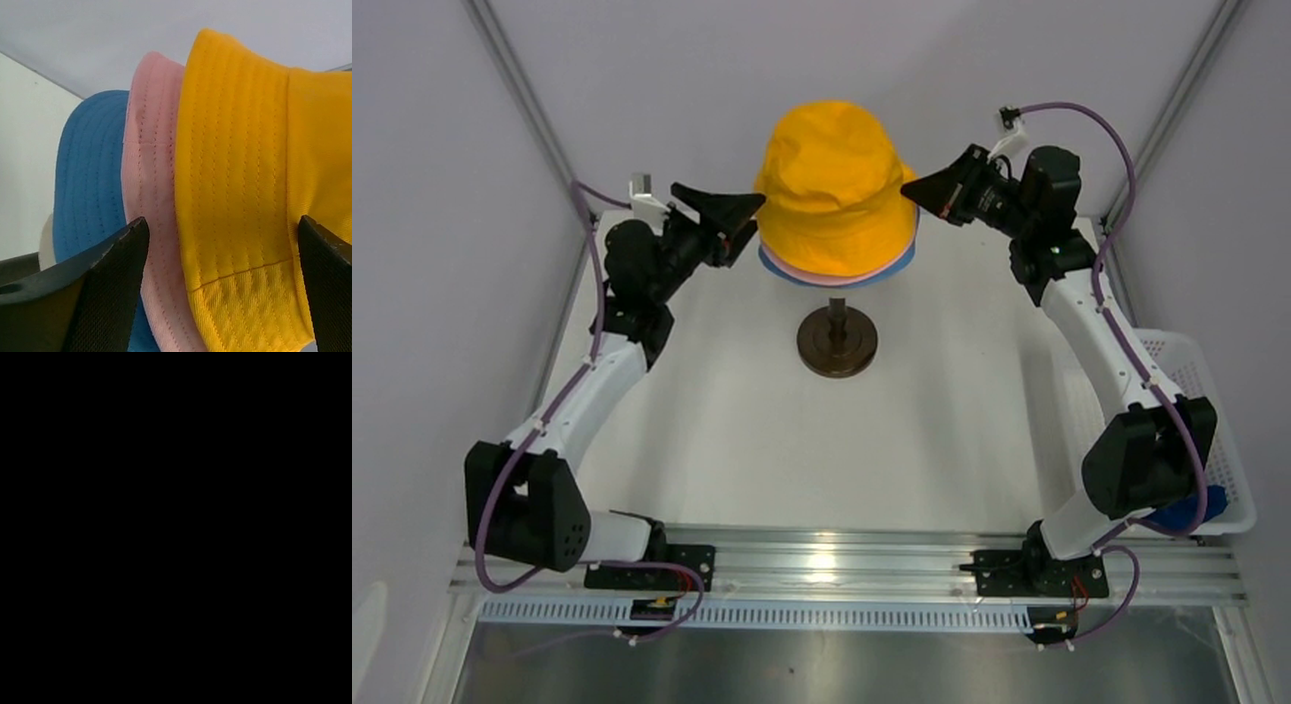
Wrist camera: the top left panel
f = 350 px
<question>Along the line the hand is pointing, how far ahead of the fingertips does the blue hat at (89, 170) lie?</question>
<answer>Still 38 millimetres.</answer>
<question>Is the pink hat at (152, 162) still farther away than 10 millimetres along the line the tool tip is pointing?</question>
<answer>yes</answer>
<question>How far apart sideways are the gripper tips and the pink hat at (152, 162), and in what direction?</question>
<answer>31 millimetres to the left, more or less.</answer>
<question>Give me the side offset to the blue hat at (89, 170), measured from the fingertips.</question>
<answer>Maybe 68 millimetres to the left.</answer>
